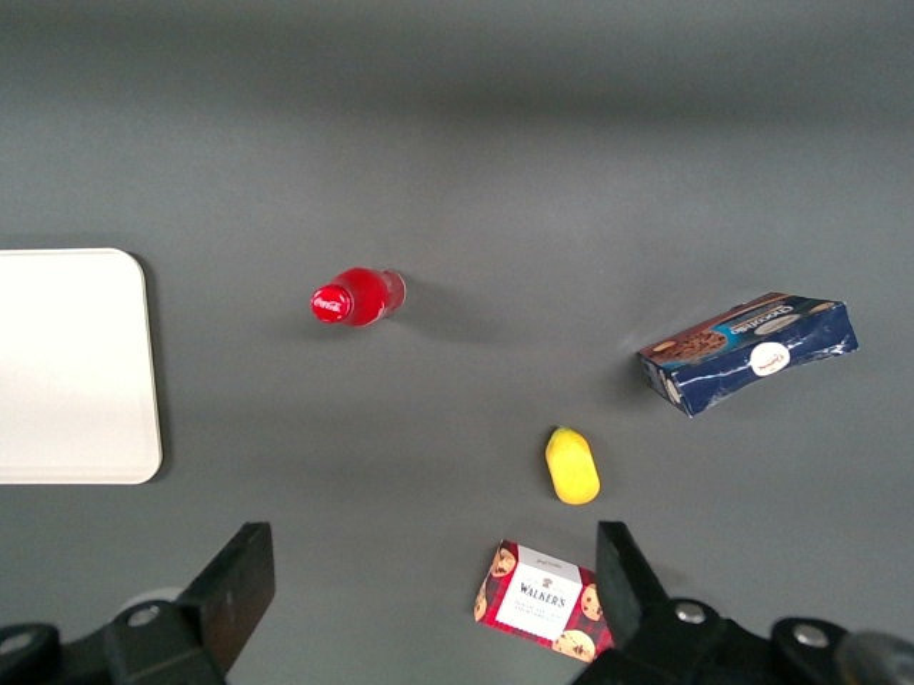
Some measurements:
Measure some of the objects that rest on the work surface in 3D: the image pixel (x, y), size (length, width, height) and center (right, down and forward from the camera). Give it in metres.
1. red bottle: [360, 296]; [0.049, 0.045, 0.182]; [-0.078, -0.045, 0.505] m

